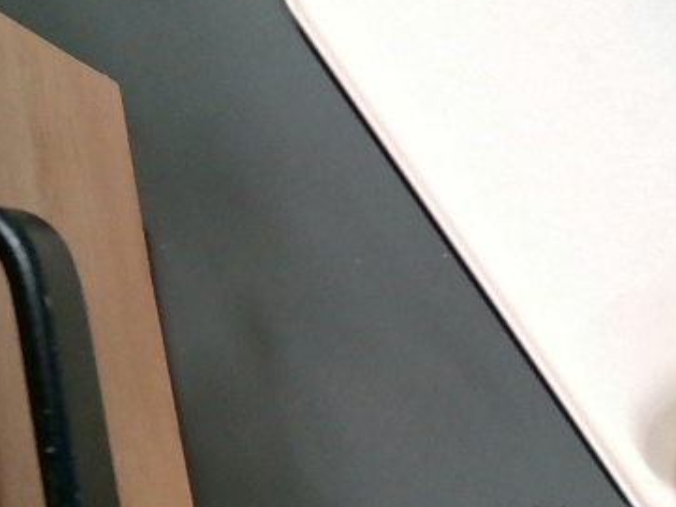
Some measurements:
Is the camera more than 80 mm away from the handle near (53,386)? Reply YES or NO.
YES
Ranking the point at (109,322) and the point at (480,231) by distance from the camera, which comes out farther?
The point at (480,231)
camera distance: the point at (14,169) less than the point at (221,150)? Reply YES or NO.
YES
Checking: how far is the point at (575,305) from my camera right now, in millimeters?
~363 mm
Report the depth value at the point at (665,92). In millimeters, please.
~359 mm
What depth would a depth sensor at the camera report for the point at (605,403), in millimeters?
~357 mm
Tell me how far it is between the point at (221,150) and the point at (605,403). In millimeters, please.
~249 mm
